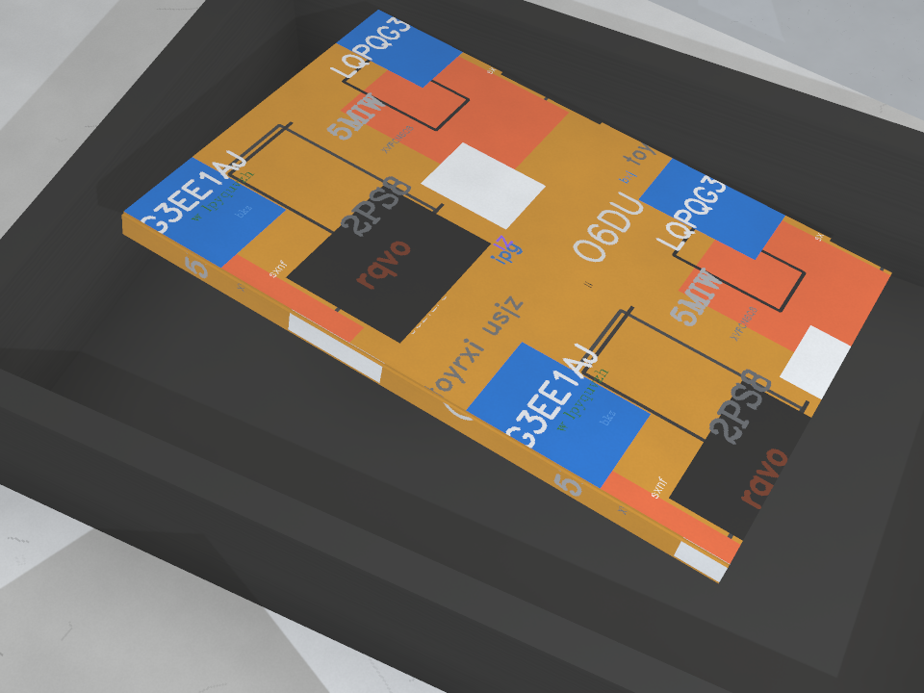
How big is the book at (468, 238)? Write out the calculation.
Real size: about 23.5 cm
Opposite edges: (246, 114), (805, 426)
Apparent size = sqrt((805 - 246)^2 + (426 - 114)^2) = 640 px
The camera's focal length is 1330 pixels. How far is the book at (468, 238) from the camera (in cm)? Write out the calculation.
Depth = focal length * real size / apparent size = 1330 * 23.5 / 640 = 48.8 cm
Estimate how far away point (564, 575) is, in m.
0.49
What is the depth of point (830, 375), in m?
0.46
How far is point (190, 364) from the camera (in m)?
0.54
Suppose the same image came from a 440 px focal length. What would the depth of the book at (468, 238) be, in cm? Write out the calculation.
Depth = focal length * real size / apparent size = 440 * 23.5 / 640 = 16.2 cm
